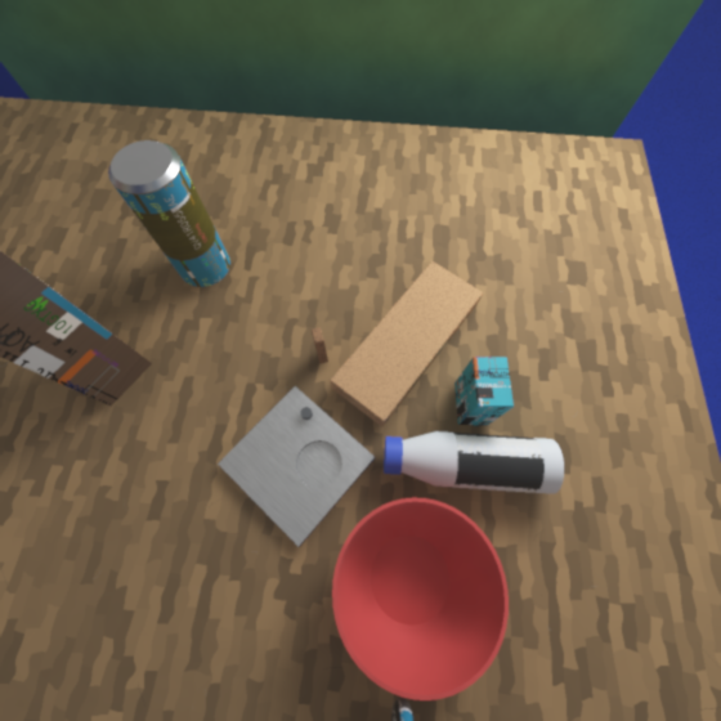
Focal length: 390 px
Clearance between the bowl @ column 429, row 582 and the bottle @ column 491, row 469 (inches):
0.8
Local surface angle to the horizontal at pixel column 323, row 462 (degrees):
0
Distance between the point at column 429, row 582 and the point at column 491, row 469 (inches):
4.0
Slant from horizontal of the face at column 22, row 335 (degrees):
90
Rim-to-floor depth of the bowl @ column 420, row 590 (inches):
2.2
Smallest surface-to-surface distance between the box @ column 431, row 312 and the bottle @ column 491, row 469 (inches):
0.5
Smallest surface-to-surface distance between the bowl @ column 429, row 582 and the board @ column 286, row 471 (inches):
1.4
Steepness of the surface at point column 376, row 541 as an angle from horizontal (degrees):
54
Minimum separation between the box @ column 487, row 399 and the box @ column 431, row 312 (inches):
1.1
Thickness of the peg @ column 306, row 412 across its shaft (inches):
0.4
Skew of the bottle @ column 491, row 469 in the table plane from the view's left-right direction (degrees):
4
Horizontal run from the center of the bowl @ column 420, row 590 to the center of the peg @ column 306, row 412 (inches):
6.1
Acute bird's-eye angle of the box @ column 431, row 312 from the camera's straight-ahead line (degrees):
38
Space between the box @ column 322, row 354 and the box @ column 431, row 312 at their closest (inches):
0.7
